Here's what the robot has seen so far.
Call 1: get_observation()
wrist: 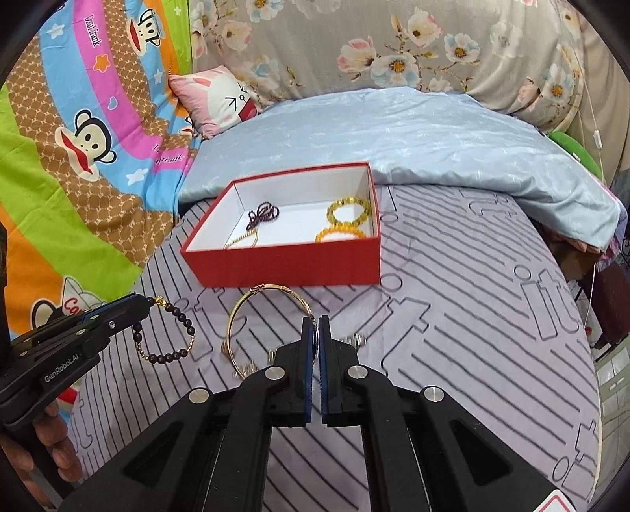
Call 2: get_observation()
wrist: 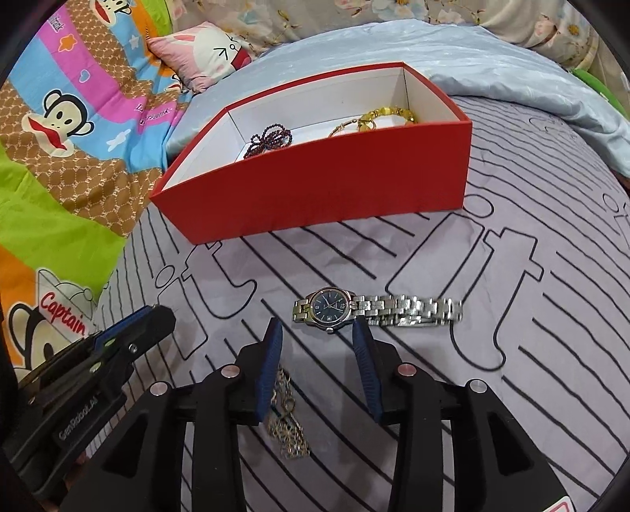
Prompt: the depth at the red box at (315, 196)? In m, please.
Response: 0.148 m

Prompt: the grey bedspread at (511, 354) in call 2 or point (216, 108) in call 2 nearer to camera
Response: the grey bedspread at (511, 354) in call 2

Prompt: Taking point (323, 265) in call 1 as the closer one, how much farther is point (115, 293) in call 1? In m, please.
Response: 0.082 m

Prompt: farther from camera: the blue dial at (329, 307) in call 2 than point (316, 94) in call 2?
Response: no

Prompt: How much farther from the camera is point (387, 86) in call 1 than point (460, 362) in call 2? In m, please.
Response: 0.758 m

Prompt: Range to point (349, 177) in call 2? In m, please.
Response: 0.133 m

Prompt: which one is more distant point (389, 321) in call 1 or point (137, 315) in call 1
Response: point (389, 321) in call 1

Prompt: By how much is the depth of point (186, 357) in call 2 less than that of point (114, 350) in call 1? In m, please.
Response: 0.099 m

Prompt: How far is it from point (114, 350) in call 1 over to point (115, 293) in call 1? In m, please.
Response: 0.128 m

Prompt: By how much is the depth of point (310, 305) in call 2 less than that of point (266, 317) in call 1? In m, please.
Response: 0.120 m

